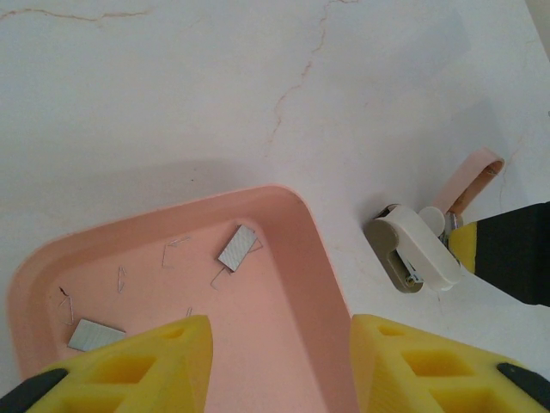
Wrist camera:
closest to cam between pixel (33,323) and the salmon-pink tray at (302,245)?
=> pixel (33,323)
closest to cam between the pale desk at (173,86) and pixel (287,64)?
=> the pale desk at (173,86)
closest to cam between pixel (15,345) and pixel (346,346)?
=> pixel (15,345)
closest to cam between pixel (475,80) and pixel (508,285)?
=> pixel (508,285)
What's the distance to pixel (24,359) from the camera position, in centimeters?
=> about 13.8 cm
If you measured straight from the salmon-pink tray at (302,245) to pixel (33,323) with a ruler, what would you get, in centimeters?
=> about 12.8 cm
